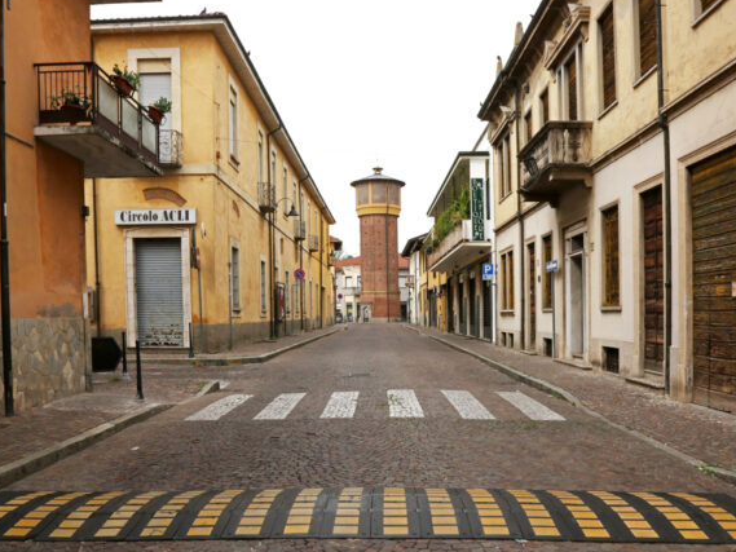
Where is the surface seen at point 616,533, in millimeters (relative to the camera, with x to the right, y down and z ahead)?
(1533, 1589, 3850)

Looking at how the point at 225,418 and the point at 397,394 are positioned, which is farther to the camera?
the point at 397,394

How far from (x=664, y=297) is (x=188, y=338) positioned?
1283 cm

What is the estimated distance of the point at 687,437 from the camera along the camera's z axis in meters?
6.46

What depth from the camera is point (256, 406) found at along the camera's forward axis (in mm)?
9182

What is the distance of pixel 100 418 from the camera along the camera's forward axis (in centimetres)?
781

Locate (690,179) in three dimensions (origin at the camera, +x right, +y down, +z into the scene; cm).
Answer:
(454, -137, 885)

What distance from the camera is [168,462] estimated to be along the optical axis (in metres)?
5.90

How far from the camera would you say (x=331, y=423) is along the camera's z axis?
7650 mm

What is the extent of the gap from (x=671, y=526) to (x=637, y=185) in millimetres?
7873

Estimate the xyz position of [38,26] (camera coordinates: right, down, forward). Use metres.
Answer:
(-4.61, -3.49, 9.09)

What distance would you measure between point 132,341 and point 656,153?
1460cm

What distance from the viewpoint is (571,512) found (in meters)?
4.22

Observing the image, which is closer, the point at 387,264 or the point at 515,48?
the point at 515,48

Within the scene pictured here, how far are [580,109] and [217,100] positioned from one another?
34.2 ft

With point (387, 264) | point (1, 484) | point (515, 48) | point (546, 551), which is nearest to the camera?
point (546, 551)

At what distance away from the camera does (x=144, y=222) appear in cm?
1811

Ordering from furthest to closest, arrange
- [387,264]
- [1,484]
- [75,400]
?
[387,264]
[75,400]
[1,484]

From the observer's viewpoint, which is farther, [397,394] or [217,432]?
[397,394]

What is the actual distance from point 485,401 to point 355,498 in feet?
16.9

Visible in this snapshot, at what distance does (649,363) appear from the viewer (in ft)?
34.0

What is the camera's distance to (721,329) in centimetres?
792

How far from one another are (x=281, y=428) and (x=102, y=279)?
42.3 ft
